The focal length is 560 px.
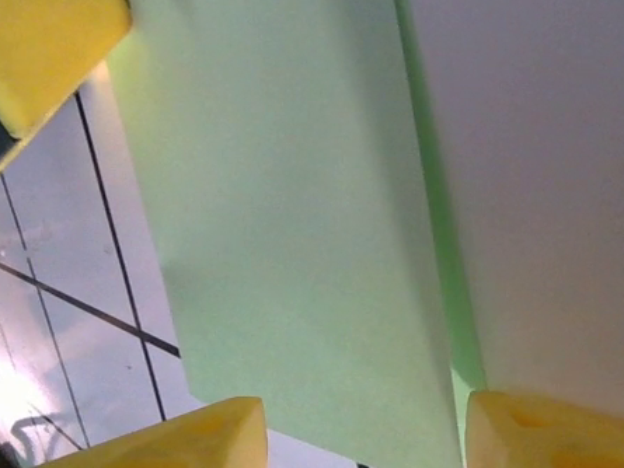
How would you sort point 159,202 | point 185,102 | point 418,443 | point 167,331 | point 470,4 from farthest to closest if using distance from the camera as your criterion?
1. point 167,331
2. point 159,202
3. point 185,102
4. point 418,443
5. point 470,4

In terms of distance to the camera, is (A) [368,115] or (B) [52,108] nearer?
(A) [368,115]

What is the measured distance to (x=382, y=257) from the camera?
0.102 metres

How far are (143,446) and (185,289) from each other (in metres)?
0.087

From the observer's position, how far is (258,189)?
122mm

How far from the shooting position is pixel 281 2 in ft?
0.324

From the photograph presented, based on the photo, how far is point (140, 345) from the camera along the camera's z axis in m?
0.199

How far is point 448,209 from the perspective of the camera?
88 millimetres

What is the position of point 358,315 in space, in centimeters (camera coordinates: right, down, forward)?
(0.9, 1.6, 11.1)

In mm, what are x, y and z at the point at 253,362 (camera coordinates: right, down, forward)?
(-15, 33, 147)

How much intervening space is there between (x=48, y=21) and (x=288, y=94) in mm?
56

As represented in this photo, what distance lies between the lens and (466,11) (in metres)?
0.074

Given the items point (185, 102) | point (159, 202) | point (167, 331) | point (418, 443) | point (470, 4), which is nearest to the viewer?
point (470, 4)

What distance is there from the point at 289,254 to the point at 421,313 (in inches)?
1.36

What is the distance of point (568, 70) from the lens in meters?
0.067

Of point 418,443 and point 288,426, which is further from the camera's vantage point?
point 288,426

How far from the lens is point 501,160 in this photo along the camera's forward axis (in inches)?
3.07

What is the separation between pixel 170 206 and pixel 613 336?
113mm

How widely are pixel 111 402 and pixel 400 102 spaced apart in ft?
0.684

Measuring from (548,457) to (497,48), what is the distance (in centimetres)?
5.4

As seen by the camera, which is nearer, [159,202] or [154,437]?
[154,437]

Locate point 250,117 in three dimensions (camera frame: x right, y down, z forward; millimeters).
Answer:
(-13, -24, 116)

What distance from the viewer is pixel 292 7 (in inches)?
3.83
